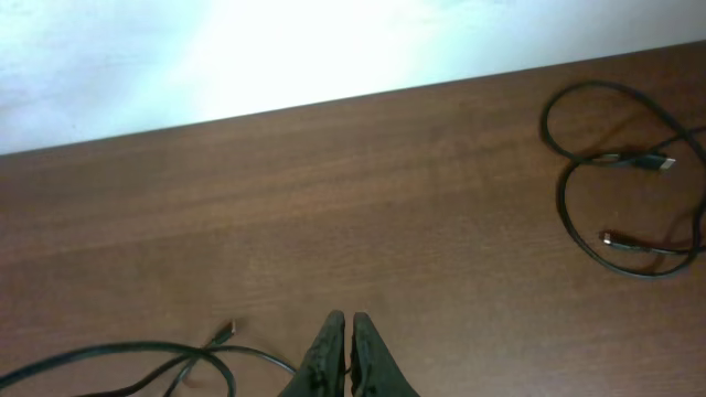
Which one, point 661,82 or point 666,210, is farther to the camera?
point 661,82

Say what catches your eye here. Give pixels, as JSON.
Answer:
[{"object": "thin cable", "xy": [145, 346]}]

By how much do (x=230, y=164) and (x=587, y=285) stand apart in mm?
439

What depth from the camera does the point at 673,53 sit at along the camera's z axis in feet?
1.53

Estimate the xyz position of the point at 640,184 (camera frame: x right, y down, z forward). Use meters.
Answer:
(0.342, -0.015, 0.417)

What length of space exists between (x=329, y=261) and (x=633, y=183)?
1.212ft

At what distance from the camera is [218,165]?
17.99 inches

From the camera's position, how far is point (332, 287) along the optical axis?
402mm

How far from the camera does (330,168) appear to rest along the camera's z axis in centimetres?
44.7

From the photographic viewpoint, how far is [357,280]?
1.322ft

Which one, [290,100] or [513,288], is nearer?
[513,288]

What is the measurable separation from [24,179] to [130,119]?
0.17 metres

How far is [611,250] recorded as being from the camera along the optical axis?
39.6cm

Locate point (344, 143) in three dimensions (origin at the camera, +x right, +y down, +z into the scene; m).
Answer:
(-0.006, -0.068, 0.455)

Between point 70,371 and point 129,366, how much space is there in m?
0.07

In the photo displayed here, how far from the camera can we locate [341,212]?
42.8cm

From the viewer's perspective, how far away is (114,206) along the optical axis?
0.45m

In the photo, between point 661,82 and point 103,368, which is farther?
point 661,82
